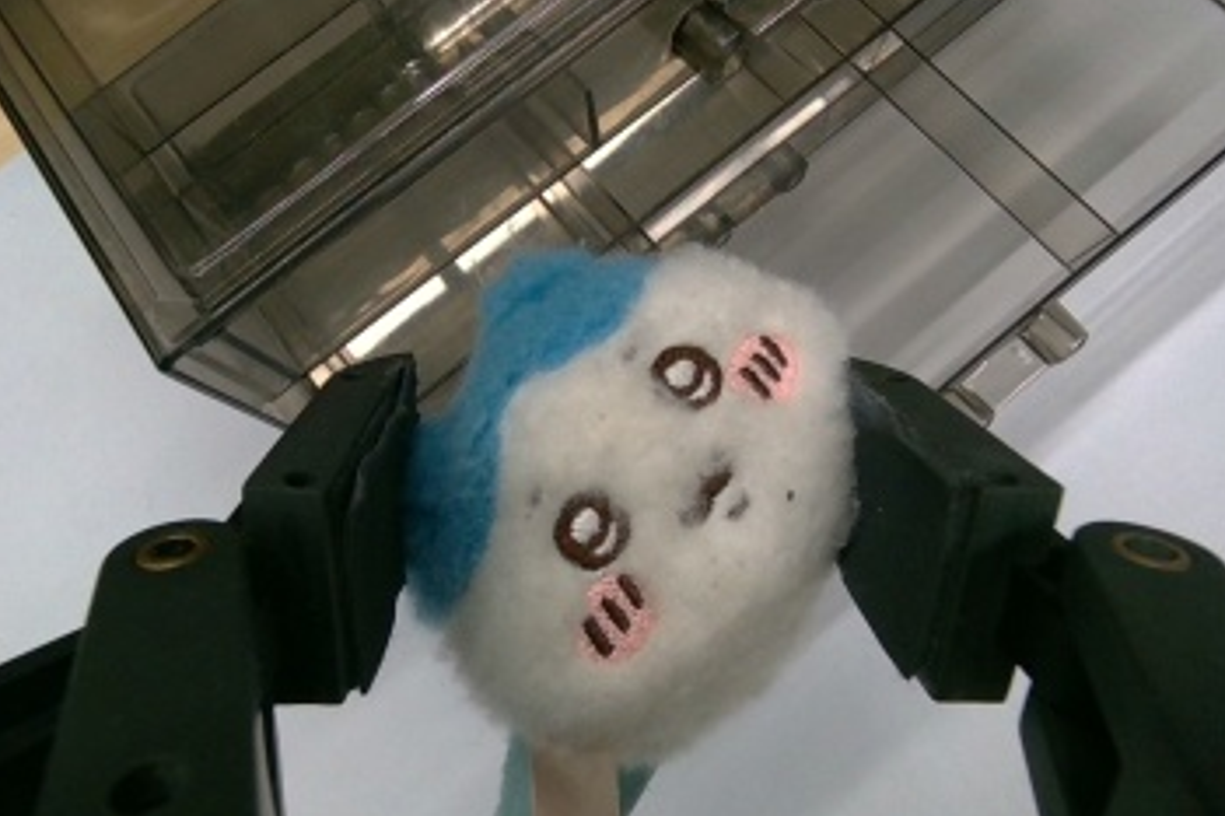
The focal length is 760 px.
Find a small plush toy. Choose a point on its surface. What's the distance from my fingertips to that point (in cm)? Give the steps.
Where the fingertips would meet: at (635, 420), depth ≈ 11.2 cm
Small plush toy: at (631, 485), depth ≈ 7.4 cm
Forward = object depth - fingertip depth = 7.4 - 11.2 = -3.8 cm
Right of the fingertips ≈ -0.4 cm
Down from the fingertips ≈ 0.6 cm
Straight-line distance = √(forward² + right² + down²) = √((-3.8)² + (-0.4)² + 0.6²) = 3.9 cm
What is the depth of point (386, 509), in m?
0.083
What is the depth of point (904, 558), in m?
0.079
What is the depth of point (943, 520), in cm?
7.2
